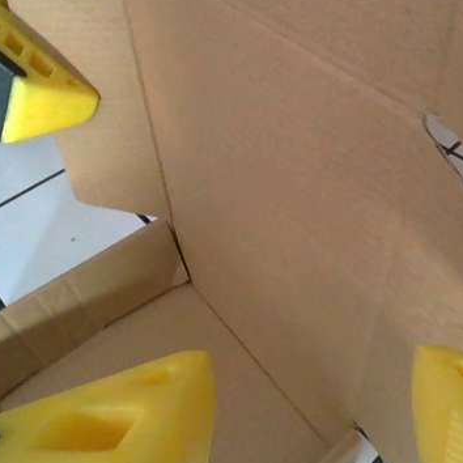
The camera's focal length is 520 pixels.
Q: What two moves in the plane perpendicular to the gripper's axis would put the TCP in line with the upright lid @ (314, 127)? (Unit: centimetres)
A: 0.1 centimetres right and 2.6 centimetres up
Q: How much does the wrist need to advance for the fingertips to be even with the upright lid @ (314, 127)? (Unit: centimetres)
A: Approximately 5.8 centimetres
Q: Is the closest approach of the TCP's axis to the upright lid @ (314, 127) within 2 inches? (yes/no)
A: Yes
